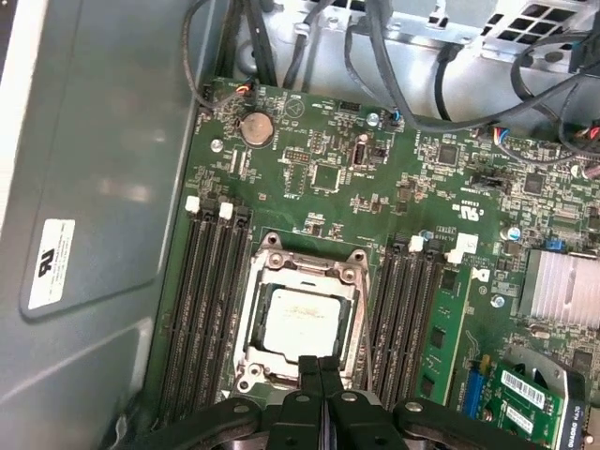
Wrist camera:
Q1. Please determine how far apart the spot at pixel (93,146) and the cpu cover at pixel (250,318) are.
A1. 13.8 centimeters

Q2. Please determine how far apart the spot at pixel (441,435) and the spot at pixel (356,113) are.
A2. 18.9 centimeters

Q3. Please determine how far apart the spot at pixel (497,317) and the spot at pixel (121,318) are.
A3. 22.3 centimeters

Q4. Please determine how far apart the spot at pixel (210,67) and the spot at pixel (370,273) are.
A4. 16.9 centimeters

Q5. Tell me the distance between the camera and the spot at pixel (497,317).
A5. 23.6 centimeters

